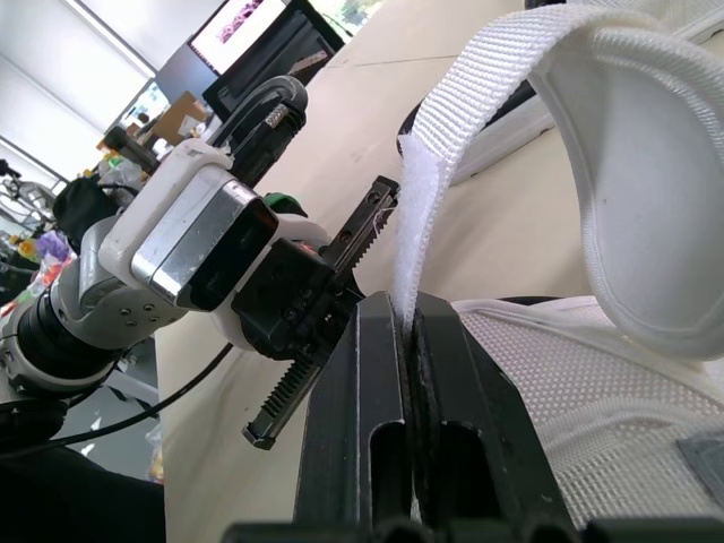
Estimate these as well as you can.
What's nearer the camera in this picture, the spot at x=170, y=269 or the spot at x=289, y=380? That's the spot at x=170, y=269.
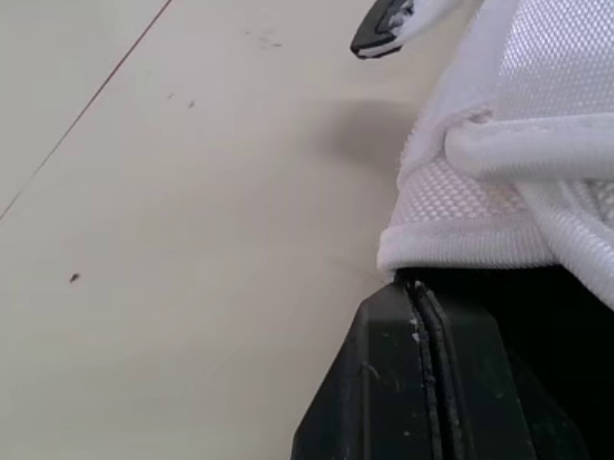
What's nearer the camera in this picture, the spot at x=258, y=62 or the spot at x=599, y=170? That's the spot at x=599, y=170.
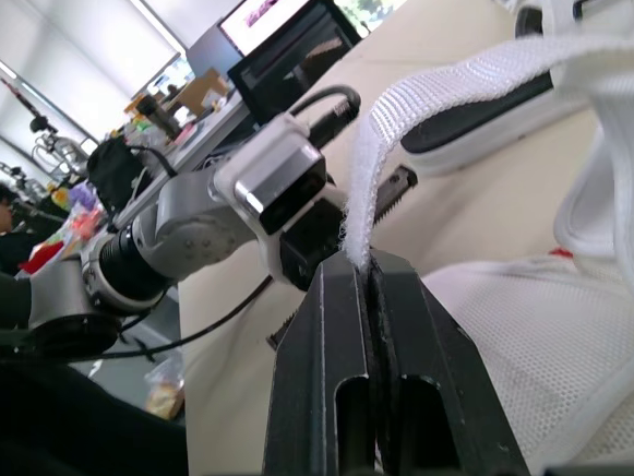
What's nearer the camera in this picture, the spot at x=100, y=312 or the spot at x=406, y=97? That's the spot at x=406, y=97.
